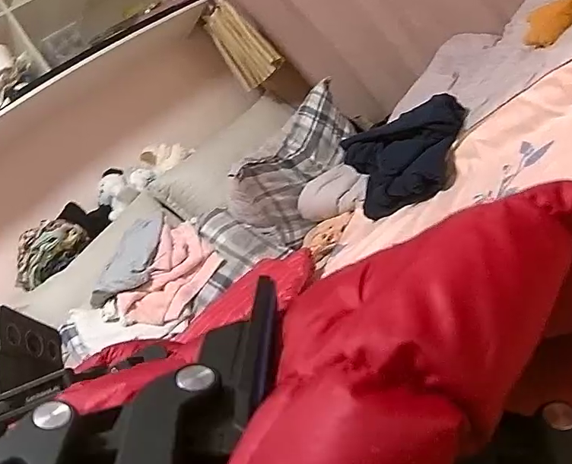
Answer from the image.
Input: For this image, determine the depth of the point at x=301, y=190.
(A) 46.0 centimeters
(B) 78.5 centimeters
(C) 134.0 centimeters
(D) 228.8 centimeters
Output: C
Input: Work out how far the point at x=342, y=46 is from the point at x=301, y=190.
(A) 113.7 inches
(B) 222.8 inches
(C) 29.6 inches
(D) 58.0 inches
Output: C
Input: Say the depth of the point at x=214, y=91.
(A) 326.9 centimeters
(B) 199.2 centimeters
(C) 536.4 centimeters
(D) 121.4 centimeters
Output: B
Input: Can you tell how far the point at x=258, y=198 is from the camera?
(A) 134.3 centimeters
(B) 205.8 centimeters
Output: A
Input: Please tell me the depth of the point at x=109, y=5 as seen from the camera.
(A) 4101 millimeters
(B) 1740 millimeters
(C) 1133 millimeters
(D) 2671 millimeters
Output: B
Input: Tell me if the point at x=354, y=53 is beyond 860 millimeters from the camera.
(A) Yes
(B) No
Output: A
